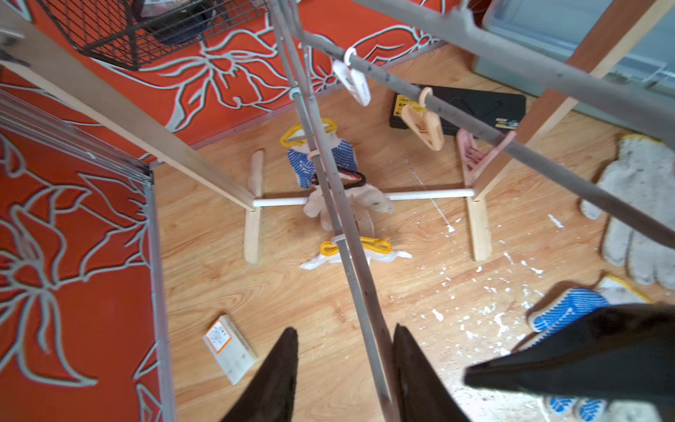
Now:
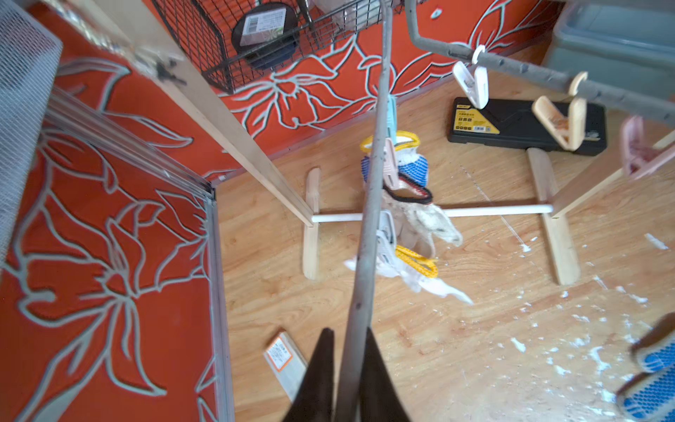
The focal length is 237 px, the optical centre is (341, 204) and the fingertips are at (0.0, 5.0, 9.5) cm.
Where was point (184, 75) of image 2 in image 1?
[27, 51]
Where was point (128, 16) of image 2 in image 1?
out of view
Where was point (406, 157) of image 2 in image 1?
[328, 142]
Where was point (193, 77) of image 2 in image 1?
[49, 56]
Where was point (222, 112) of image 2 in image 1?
[109, 95]
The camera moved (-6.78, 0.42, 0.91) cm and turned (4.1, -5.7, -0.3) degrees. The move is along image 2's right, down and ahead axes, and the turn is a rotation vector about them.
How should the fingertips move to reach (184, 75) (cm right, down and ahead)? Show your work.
Same point in image 1: (27, 51)
Lens distortion: small
Without the rotation = (27, 51) rotated by (-4.1, 5.7, 0.3) degrees = (95, 88)
Parallax in x = 95 − 184 = -89 px
Pixels from centre = 95 − 341 = -246 px
Depth = (focal length × move right − pixels from centre × move ahead) ÷ parallax = (237 × (-6.78) − (-246) × 0.91) ÷ (-89) = (-1606.86 − (-223.86)) ÷ (-89) = -1383 ÷ (-89) = 15.5 cm
Right of the camera ≈ -10.3 cm
Down from the camera ≈ -7.8 cm
Offset = (right, down, depth) − fingertips = (-10.3, -7.8, 15.5) − (0.0, 5.0, 9.5) = (-10.3, -12.8, 6.0) cm
Between the fingers? no
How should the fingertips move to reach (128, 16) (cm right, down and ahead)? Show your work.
Same point in image 1: out of view, so can't triangulate
Depth ≈ 12.7 cm
Right of the camera ≈ -11.5 cm
Down from the camera ≈ -9.4 cm
Offset = (right, down, depth) − fingertips = (-11.5, -9.4, 12.7) − (0.0, 5.0, 9.5) = (-11.5, -14.4, 3.2) cm
Between the fingers? no
